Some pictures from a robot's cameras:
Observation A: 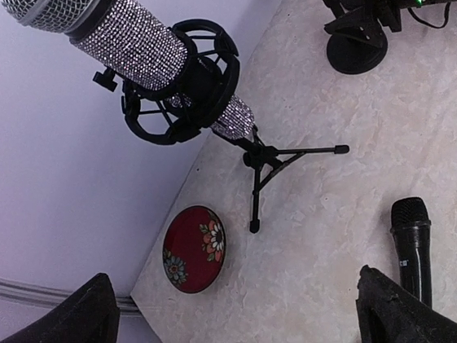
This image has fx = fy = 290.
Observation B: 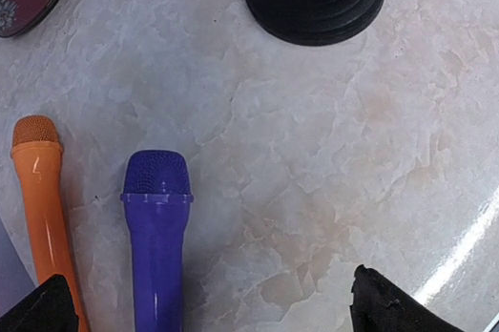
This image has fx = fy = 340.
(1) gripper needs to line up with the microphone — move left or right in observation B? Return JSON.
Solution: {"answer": "left"}
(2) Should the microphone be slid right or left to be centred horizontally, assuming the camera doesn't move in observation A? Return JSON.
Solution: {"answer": "left"}
